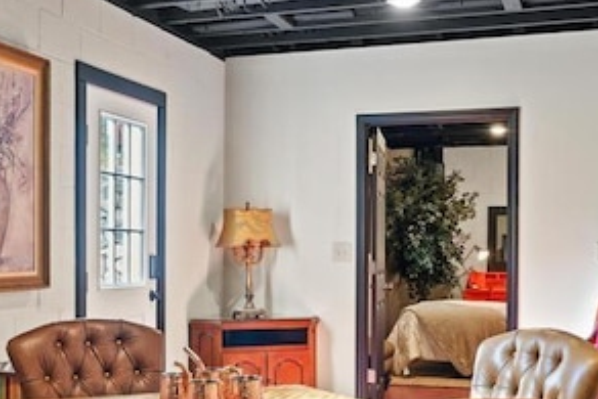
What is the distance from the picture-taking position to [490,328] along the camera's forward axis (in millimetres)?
7855

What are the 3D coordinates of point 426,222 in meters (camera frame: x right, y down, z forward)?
(1.27, 0.23, 10.48)

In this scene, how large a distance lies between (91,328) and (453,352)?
15.1 feet

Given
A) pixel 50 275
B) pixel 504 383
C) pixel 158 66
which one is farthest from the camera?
pixel 158 66

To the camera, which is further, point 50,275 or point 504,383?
point 50,275

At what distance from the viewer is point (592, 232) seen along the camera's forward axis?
661 centimetres

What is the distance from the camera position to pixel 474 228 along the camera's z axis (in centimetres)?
1240

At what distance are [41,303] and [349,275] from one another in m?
2.75

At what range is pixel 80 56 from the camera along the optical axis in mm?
5161

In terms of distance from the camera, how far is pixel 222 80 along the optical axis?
7.24 m

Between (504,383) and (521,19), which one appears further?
(521,19)

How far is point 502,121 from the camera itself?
682 cm

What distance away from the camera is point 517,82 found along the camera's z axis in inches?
267

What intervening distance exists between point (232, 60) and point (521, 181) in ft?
6.97

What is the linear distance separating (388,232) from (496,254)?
227 cm

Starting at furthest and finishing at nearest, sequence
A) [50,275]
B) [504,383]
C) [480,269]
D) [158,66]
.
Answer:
[480,269]
[158,66]
[50,275]
[504,383]

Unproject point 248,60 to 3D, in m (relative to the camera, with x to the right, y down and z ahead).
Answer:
(-0.35, -0.96, 7.25)

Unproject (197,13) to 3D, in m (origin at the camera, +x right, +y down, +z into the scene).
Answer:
(-0.61, -1.11, 6.21)

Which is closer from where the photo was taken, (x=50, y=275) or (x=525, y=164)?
(x=50, y=275)

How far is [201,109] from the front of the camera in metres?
6.84

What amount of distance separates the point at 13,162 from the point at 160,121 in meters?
1.78

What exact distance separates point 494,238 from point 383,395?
218 inches

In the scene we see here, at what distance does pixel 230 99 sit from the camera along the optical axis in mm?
7281
